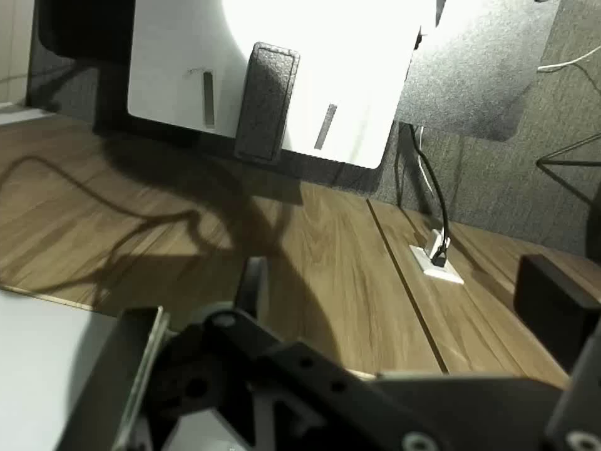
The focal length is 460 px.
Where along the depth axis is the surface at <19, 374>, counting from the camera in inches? 15.6
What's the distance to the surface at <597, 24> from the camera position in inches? 44.5
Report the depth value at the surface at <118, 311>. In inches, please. 20.4
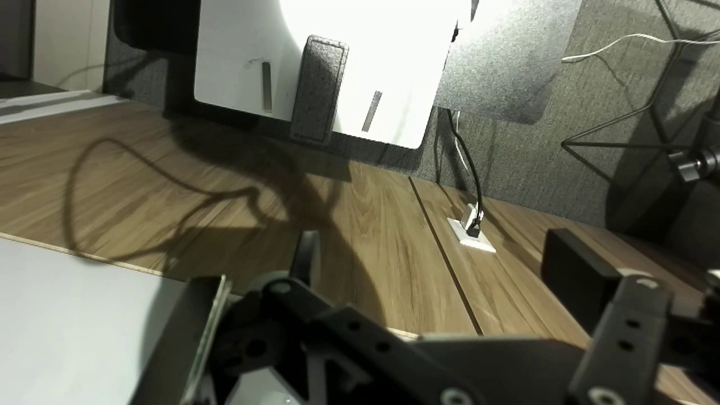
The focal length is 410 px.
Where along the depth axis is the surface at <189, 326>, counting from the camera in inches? 3.8
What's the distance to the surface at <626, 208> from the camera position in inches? 52.6
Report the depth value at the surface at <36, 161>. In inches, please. 27.5
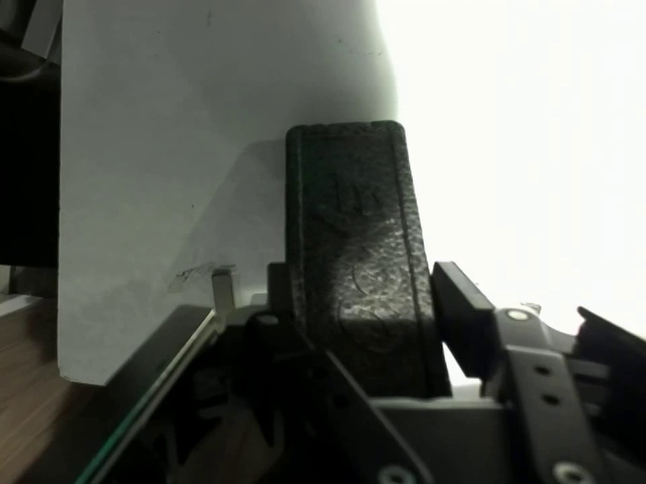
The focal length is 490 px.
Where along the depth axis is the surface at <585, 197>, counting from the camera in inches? 8.7
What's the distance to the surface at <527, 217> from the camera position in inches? 8.7
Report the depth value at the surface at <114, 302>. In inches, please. 9.9
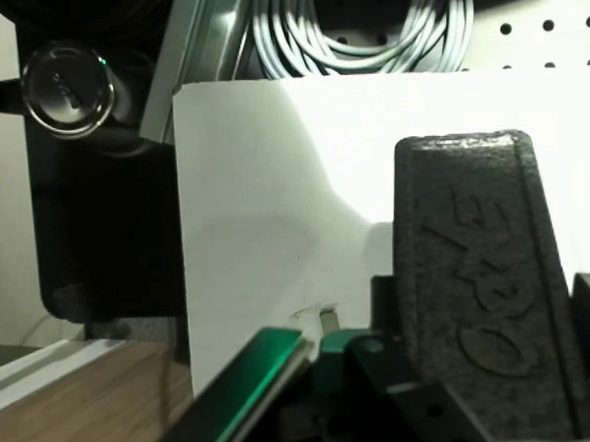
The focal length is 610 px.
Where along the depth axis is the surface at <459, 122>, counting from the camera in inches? 12.8
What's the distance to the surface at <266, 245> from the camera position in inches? 14.5
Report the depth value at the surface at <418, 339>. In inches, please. 6.1
